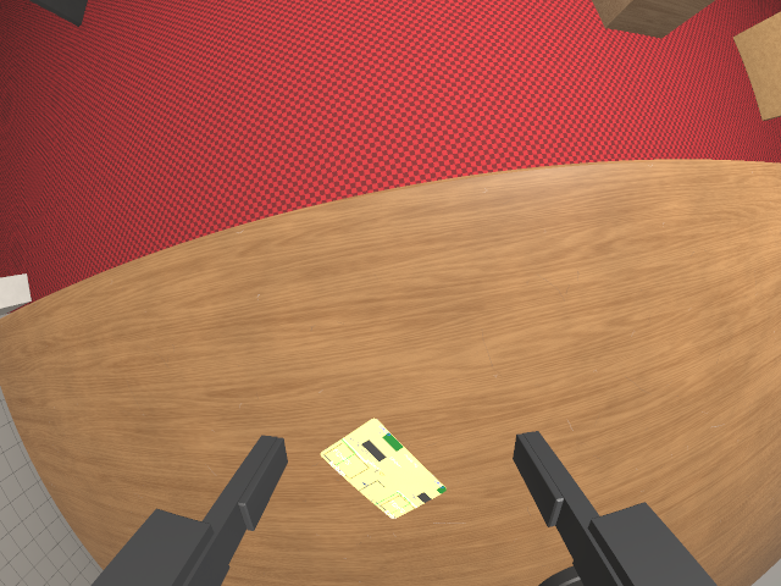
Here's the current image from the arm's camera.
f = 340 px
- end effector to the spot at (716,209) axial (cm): 10.5
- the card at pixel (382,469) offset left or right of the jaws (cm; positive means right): -1.1
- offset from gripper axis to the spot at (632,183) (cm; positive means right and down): (16.5, -11.5)
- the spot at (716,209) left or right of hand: right
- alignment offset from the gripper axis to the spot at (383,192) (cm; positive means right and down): (-0.9, -9.8)
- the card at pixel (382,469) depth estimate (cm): 22.5
